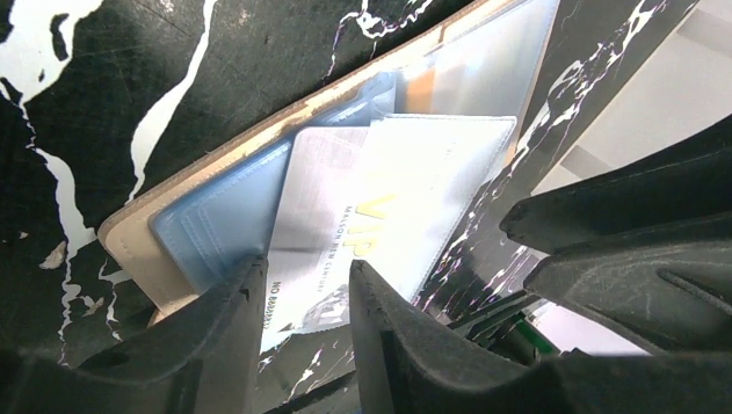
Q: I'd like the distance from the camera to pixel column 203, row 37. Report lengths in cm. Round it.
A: 9 cm
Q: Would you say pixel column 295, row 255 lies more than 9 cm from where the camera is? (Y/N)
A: Y
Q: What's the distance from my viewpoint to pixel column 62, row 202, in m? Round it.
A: 0.09 m
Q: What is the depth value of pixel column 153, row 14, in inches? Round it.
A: 3 in
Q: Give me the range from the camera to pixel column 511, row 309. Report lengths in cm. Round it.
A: 54 cm
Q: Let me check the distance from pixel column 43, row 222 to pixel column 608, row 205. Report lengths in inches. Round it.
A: 7 in
